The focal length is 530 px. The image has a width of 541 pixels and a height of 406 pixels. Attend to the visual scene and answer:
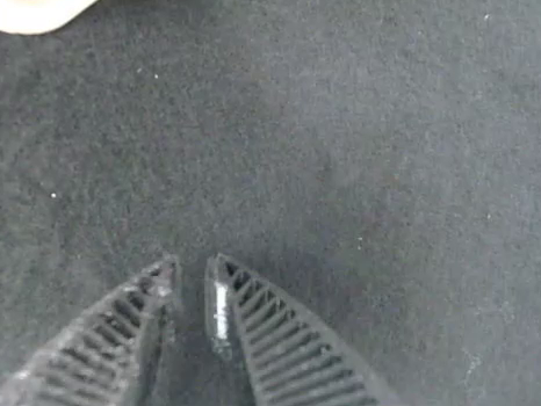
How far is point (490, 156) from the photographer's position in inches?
8.33

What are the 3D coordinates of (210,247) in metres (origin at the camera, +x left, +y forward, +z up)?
(0.018, 0.157, -0.013)

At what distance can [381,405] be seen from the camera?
8.9cm

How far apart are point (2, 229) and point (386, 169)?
4.93 inches

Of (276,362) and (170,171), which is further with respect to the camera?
(170,171)

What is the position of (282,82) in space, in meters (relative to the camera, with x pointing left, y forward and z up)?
(-0.004, 0.177, 0.040)

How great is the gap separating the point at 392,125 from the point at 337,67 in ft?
0.095

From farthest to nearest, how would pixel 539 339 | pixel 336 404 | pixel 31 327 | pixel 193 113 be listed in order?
1. pixel 539 339
2. pixel 193 113
3. pixel 31 327
4. pixel 336 404

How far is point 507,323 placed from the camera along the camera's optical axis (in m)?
0.202

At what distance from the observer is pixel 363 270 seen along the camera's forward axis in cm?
17.9

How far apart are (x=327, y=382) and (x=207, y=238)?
72mm

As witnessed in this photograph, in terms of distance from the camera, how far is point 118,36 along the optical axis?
15.5cm

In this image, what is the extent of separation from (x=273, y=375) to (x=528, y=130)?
17.4 cm

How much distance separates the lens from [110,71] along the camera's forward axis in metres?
0.153

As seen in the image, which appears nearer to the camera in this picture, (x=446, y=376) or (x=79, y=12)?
(x=79, y=12)

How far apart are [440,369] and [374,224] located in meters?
0.054

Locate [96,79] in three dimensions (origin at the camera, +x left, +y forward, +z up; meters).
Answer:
(0.051, 0.150, 0.036)

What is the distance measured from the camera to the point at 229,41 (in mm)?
171

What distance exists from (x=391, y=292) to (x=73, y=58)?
0.126 meters

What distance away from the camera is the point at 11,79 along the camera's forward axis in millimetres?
140

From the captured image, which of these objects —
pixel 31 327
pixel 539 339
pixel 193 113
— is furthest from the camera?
pixel 539 339

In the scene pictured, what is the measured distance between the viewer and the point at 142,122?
0.154 meters
